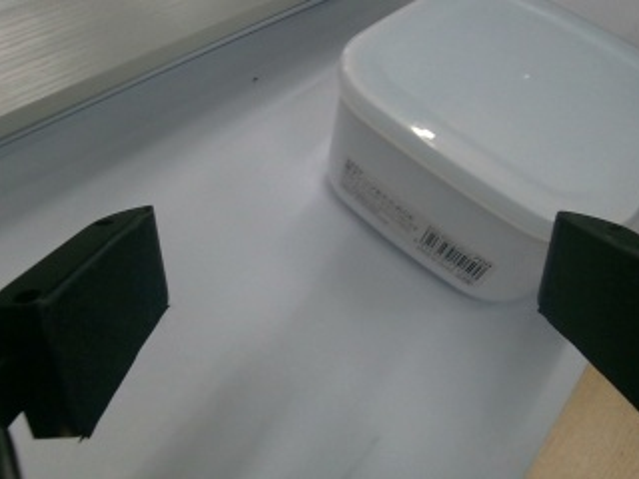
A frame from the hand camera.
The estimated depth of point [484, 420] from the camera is 15.4 centimeters.
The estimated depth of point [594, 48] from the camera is 17.2 centimeters.
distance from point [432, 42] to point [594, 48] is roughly 7.3 centimeters
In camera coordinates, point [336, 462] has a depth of 14.0 centimeters.
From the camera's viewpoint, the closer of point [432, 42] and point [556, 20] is point [432, 42].
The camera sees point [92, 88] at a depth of 20.1 centimeters.
